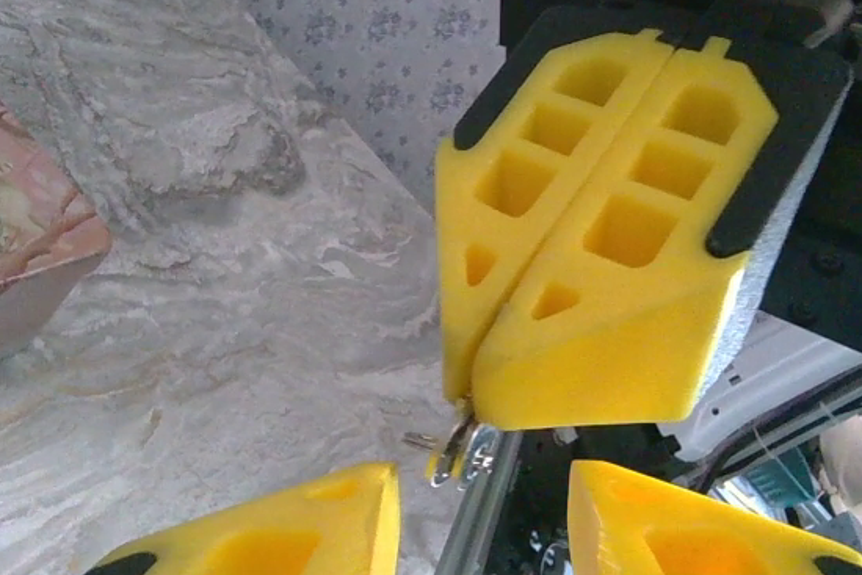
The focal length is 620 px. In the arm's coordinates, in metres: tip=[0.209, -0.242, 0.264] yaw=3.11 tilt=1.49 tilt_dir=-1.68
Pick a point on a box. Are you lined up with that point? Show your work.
Box: at (13, 248)
Going straight down, the gripper lands at: (483, 495)
Offset right in the picture ≈ -0.107 m
Offset up in the picture ≈ 0.147 m
Picture right, in the arm's axes = (cos(yaw), sin(yaw)) = (cos(3.11), sin(3.11)) = (-1.000, 0.032)
Picture up, in the arm's axes = (-sin(yaw), cos(yaw)) = (-0.032, -1.000)
Move = offset right × picture right + offset up × picture up = -0.107 × (-1.000, 0.032) + 0.147 × (-0.032, -1.000) = (0.102, -0.150) m
New position = tip + move = (0.209, -0.242) + (0.102, -0.150) = (0.311, -0.392) m
Length of the move = √(0.102² + (-0.150)²) = 0.181 m
Lined up (within 0.02 m)? 0.181 ≥ 0.02, so no
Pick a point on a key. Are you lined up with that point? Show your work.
Key: at (461, 447)
Going straight down, the gripper lands at: (483, 495)
Offset right in the picture ≈ -0.009 m
Offset up in the picture ≈ 0.001 m
Picture right, in the arm's axes = (cos(yaw), sin(yaw)) = (cos(3.11), sin(3.11)) = (-1.000, 0.032)
Picture up, in the arm's axes = (-sin(yaw), cos(yaw)) = (-0.032, -1.000)
Move = offset right × picture right + offset up × picture up = -0.009 × (-1.000, 0.032) + 0.001 × (-0.032, -1.000) = (0.009, -0.001) m
New position = tip + move = (0.209, -0.242) + (0.009, -0.001) = (0.218, -0.243) m
Length of the move = √(0.009² + (-0.001)²) = 0.009 m
Lined up (within 0.02 m)? 0.009 < 0.02, so yes
